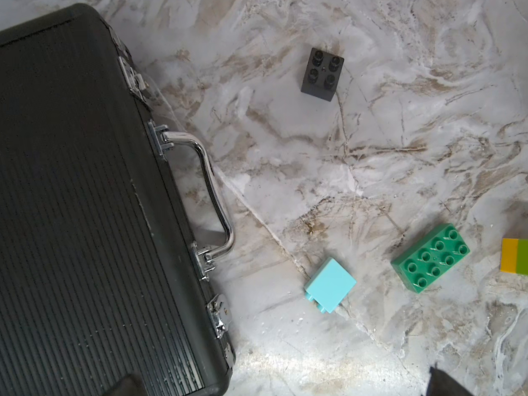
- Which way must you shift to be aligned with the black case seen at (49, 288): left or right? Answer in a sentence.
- The side of the gripper that the black case seen at (49, 288) is on is the left.
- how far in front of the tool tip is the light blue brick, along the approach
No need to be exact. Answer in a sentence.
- Measured along the approach axis, the fingertips are short of the light blue brick by 15 centimeters.
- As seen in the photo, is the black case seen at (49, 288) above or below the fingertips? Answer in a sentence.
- The black case seen at (49, 288) appears above the fingertips in the photo.
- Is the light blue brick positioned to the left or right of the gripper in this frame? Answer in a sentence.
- To grasp the light blue brick, the jaws have to slide right.
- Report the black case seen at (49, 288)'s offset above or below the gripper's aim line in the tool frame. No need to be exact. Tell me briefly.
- Go 4 centimeters down.
